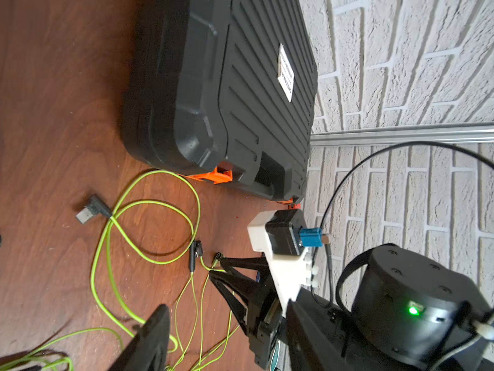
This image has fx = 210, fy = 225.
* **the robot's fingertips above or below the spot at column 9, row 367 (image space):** above
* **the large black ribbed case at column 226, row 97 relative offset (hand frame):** 0 cm left, 8 cm up, 12 cm forward
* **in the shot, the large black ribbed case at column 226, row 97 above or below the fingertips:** above
